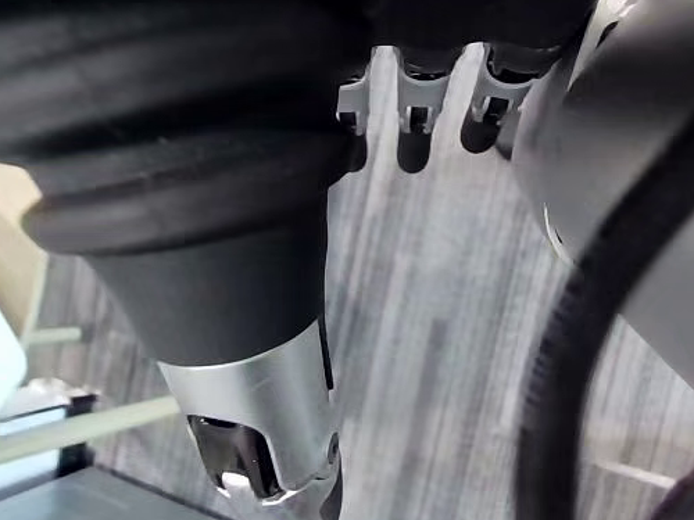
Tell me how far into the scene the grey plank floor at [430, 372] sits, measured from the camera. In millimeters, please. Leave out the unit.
589
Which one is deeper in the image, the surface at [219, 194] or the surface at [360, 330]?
surface at [360, 330]
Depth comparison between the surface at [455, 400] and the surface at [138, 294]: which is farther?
surface at [455, 400]
